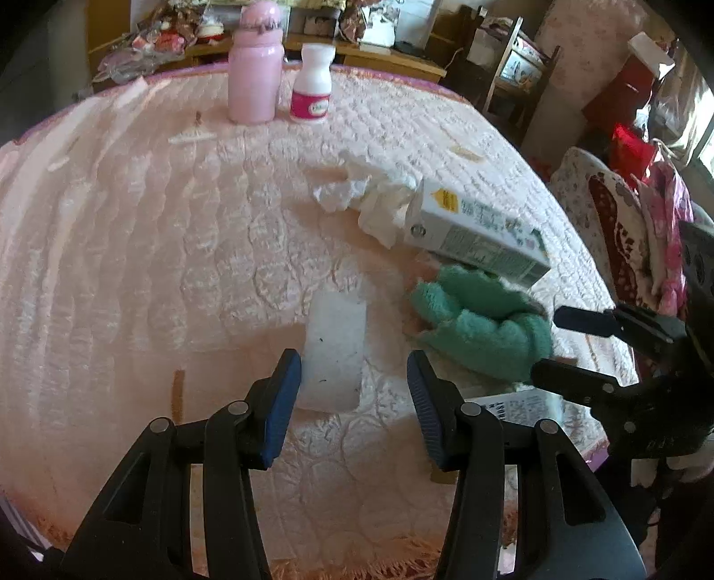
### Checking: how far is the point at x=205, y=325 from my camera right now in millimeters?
Maybe 157 millimetres.

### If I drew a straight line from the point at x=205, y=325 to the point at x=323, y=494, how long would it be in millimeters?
Close to 125 millimetres.

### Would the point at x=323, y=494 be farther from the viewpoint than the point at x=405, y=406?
No

